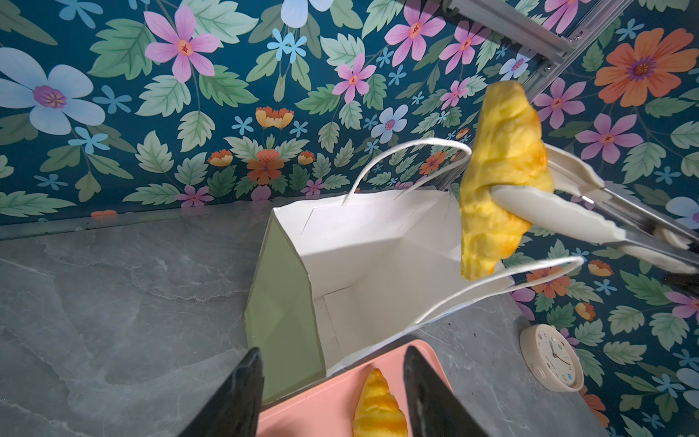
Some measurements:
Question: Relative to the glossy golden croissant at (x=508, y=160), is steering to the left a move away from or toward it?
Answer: away from

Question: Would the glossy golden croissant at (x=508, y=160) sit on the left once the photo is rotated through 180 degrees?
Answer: yes

